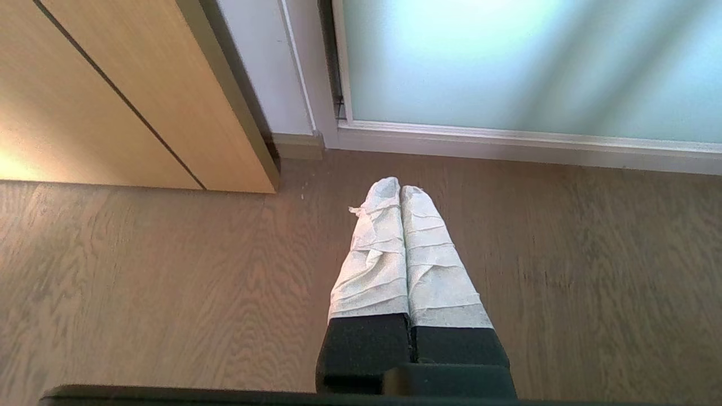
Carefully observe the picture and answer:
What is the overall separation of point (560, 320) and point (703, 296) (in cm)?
29.0

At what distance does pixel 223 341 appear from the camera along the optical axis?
0.682 m

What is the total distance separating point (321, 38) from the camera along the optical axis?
22.86 inches

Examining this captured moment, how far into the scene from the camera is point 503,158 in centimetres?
83.9

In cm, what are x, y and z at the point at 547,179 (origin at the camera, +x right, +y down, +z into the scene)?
(41.6, -6.4, 82.0)

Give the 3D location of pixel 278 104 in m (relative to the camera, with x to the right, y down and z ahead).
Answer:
(-0.166, -0.202, 0.711)

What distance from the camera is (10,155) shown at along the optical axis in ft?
2.324

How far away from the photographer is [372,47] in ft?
1.989

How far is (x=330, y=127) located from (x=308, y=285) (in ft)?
1.113

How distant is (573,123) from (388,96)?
38.6 centimetres

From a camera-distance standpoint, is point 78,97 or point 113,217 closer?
point 78,97

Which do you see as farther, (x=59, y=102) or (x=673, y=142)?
(x=673, y=142)

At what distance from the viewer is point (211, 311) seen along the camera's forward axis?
70.6cm

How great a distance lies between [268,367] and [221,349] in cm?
9.6

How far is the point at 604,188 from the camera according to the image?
2.646 feet

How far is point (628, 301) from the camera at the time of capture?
2.303 ft

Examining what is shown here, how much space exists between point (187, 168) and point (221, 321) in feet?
0.996

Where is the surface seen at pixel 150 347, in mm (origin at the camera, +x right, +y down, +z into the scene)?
(-400, 263, 679)

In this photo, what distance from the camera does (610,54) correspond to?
0.577 m

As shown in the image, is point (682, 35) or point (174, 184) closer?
point (682, 35)

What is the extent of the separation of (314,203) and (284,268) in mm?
156
